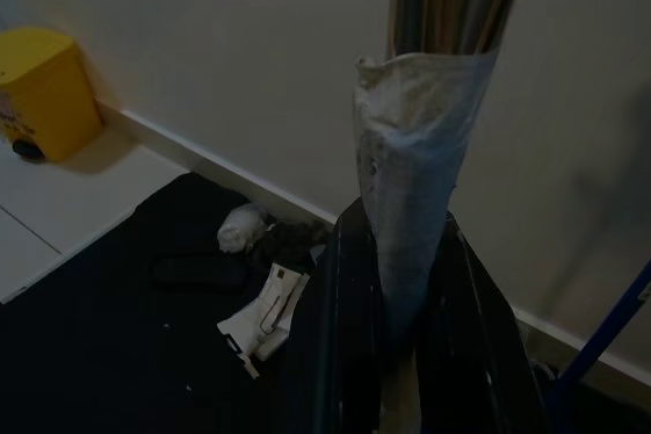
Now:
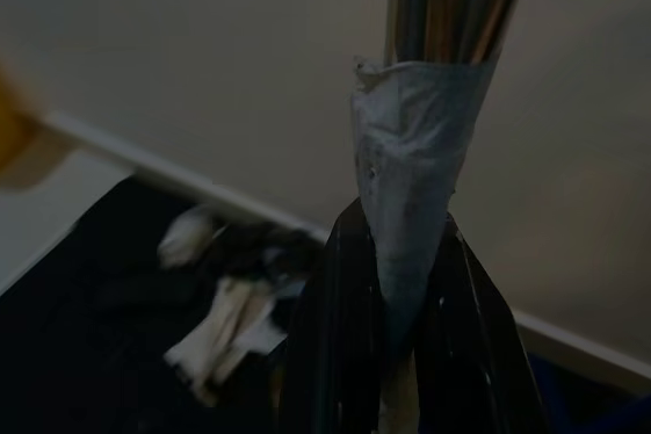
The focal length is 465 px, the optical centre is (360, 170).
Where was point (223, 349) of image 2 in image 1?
[269, 328]
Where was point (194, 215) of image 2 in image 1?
[249, 209]
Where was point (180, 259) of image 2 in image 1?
[235, 246]
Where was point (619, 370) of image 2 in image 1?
[641, 385]
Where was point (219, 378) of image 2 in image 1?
[263, 354]
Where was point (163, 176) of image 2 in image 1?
[222, 173]
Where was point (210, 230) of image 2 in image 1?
[263, 224]
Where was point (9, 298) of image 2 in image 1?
[75, 266]
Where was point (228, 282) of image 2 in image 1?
[278, 270]
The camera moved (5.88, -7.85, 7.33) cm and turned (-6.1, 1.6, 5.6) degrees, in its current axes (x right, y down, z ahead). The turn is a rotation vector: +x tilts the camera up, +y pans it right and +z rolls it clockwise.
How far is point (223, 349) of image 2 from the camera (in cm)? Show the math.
In image 1: (269, 328)
Lens distortion: small
With the camera's turn undone = (269, 328) rotated by (6.1, -1.6, -5.6) degrees = (272, 284)
Disparity in y = 284 - 349 = -65 px
Pixels from centre = 284 - 170 = 114 px
Depth = (focal length · move down - pixels from centre · move ahead) / disparity = (465 · (-7.85) - 114 · 7.33) / (-65) = (-3650.25 - 835.62) / (-65) = -4485.87 / (-65) = 69.0 cm
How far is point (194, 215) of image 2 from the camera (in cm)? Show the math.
In image 1: (249, 209)
Lens distortion: small
With the camera's turn undone = (249, 209) rotated by (6.1, -1.6, -5.6) degrees = (238, 171)
Disparity in x = 238 - 194 = 44 px
Pixels from centre = 238 - 360 = -122 px
Depth = (focal length · move right - pixels from centre · move ahead) / disparity = (465 · 5.88 - (-122) · 7.33) / 44 = (2734.2 - (-894.26)) / 44 = 3628.46 / 44 = 82.5 cm
